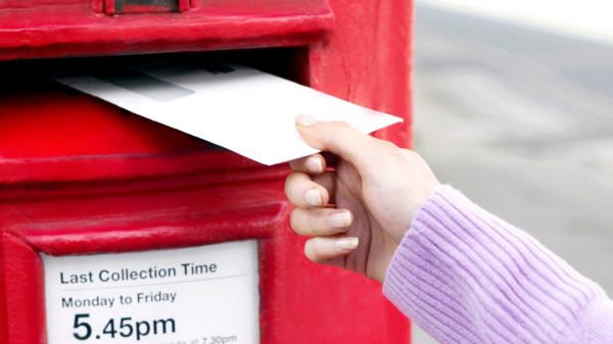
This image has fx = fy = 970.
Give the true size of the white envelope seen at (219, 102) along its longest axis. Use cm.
The maximum extent of the white envelope seen at (219, 102) is roughly 21.0 cm.
